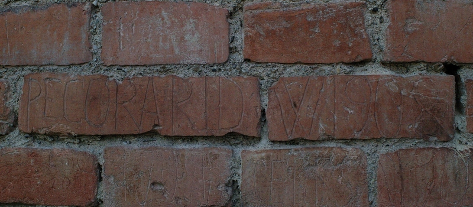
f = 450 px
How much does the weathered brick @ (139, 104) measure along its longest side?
9.6 inches

